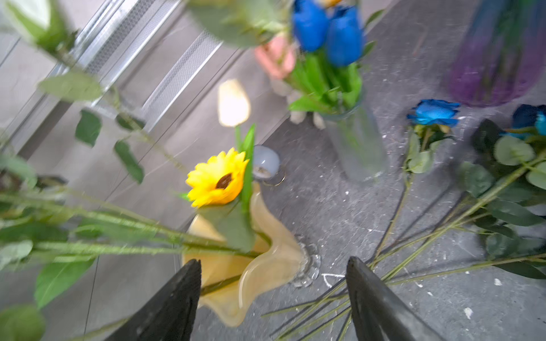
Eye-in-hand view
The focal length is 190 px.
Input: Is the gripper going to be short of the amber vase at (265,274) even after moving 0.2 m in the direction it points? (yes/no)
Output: No
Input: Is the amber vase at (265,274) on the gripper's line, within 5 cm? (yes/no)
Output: No
